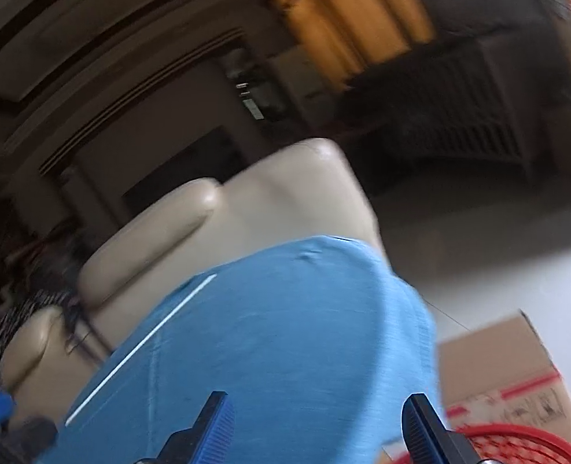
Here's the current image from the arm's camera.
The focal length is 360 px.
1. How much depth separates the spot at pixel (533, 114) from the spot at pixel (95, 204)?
Close to 3.00 m.
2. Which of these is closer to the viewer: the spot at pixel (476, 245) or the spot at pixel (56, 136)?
The spot at pixel (476, 245) is closer to the camera.
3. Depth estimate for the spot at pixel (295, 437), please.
It's roughly 0.31 m from the lens.
